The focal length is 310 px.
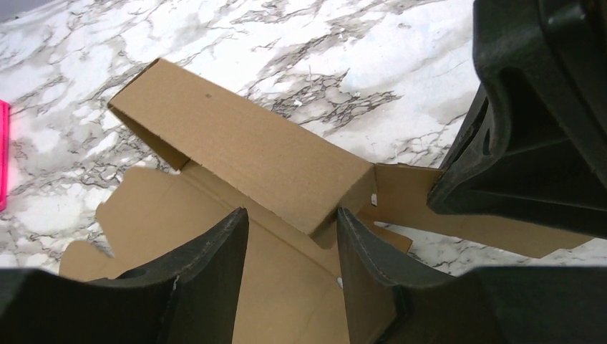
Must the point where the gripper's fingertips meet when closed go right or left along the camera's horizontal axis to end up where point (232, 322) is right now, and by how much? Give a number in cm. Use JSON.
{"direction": "left", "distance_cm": 2.0}

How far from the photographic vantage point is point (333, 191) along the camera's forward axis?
0.146 meters

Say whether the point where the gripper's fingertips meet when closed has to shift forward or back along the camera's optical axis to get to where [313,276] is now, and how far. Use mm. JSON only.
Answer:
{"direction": "forward", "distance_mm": 74}

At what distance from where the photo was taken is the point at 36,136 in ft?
1.178

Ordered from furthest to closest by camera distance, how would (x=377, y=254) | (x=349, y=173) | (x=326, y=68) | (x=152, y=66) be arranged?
(x=326, y=68)
(x=152, y=66)
(x=349, y=173)
(x=377, y=254)

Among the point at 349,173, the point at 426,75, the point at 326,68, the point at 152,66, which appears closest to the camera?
the point at 349,173

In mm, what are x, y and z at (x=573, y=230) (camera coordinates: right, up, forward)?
(102, -21, 117)

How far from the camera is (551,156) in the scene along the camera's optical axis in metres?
0.100

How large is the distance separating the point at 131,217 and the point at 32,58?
0.332 metres

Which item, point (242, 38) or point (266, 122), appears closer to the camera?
point (266, 122)

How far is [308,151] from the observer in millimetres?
156

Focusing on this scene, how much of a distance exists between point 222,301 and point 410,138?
201mm

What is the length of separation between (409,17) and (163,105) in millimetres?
245

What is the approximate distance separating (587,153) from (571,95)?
0.022 metres

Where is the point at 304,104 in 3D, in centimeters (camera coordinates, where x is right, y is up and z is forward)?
(-0.2, 6.6, 28.8)

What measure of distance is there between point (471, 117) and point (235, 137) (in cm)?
11.2

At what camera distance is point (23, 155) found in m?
0.351

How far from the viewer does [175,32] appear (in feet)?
1.230

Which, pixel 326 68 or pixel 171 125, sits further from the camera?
pixel 326 68

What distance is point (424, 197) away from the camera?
0.577 ft

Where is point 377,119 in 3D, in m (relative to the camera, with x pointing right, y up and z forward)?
(0.061, 0.048, 0.264)

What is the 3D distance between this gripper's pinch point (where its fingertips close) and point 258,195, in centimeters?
1.8

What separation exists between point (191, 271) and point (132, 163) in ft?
0.907

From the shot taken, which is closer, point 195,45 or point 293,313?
point 293,313

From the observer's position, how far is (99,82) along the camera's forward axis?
37.1 cm

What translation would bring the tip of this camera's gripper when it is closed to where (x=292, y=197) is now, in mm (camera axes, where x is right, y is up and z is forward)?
(1, 8, -2)

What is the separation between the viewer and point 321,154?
0.155 meters
